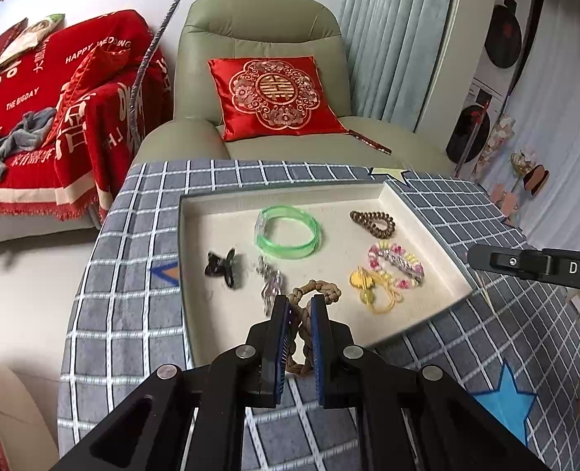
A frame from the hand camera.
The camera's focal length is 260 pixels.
Distance to the spot at column 432, row 171 exceeds distance to the spot at column 205, row 387 by how much in cm? No need to be exact. Just the number. Answer: 64
I want to know how far the spot at column 404, row 149 is from the camera. (in cm) No need to be exact. Just the number. Answer: 77
distance from camera to the spot at column 171, row 319 in cm? No need to be exact. Just the number. Answer: 20
Using depth, how far is the spot at column 432, row 171 from the spot at column 205, row 387 in cm? No need to be exact. Just the number. Answer: 83
What's the range from the camera to the spot at column 351, row 301 in cm? No need to be exact. Just the number. Answer: 24
Kindly provide the distance between the spot at column 247, row 354 and the spot at column 406, row 228. (in cm) No need to be exact. Just the number. Answer: 32
